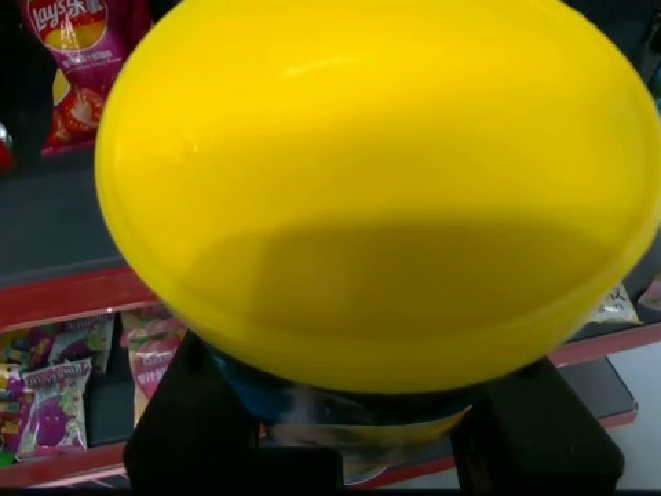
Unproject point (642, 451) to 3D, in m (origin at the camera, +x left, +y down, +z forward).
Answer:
(-0.789, 0.516, 1.154)

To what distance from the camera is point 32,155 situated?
1.563ft

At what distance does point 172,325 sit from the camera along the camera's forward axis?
74.8cm

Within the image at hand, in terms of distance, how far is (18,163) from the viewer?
0.47 m

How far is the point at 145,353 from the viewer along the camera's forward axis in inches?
28.37

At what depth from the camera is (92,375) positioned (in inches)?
28.47

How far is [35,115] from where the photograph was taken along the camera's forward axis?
0.51 metres

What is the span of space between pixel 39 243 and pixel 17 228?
37mm

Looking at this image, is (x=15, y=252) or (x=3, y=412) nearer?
(x=15, y=252)

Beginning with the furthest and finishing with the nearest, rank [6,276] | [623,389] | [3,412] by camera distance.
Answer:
[623,389], [3,412], [6,276]

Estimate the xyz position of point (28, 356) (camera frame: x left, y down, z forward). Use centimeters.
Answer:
(52.3, 18.7, 74.4)

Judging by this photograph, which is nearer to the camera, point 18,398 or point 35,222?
point 35,222

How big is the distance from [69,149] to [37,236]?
0.430 feet

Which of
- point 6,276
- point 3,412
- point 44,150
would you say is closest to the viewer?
point 6,276

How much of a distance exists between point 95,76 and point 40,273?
206 mm

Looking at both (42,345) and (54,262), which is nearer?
(54,262)

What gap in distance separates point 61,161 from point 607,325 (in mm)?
886

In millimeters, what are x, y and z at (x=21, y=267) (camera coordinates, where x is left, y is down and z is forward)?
(266, 17, 371)

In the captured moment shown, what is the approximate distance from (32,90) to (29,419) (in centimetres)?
49.4

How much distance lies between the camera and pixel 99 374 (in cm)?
72.5

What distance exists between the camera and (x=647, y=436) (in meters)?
1.18

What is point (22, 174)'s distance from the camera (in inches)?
18.00

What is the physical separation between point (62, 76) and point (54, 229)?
169mm
